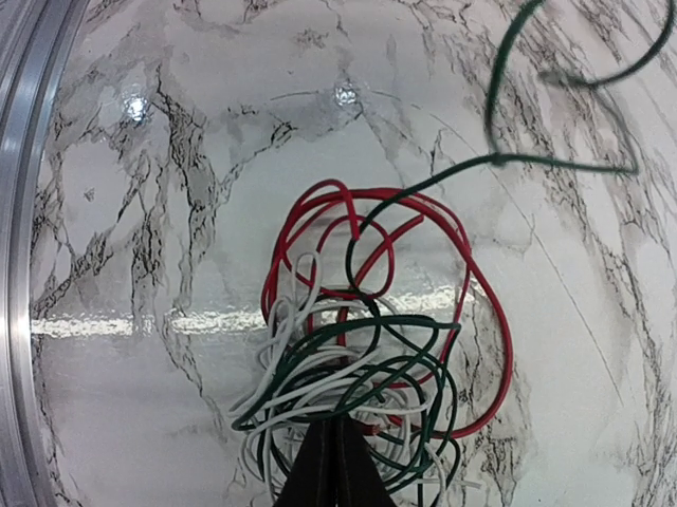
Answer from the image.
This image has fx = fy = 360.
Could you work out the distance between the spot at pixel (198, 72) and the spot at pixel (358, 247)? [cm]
11.7 cm.
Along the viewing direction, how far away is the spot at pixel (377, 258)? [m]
0.144 m.
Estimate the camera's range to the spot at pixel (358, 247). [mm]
146 mm.
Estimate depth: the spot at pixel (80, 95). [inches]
6.0 in.
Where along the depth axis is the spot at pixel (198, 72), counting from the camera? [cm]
15.8 cm.
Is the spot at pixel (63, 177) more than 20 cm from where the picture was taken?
Nope.
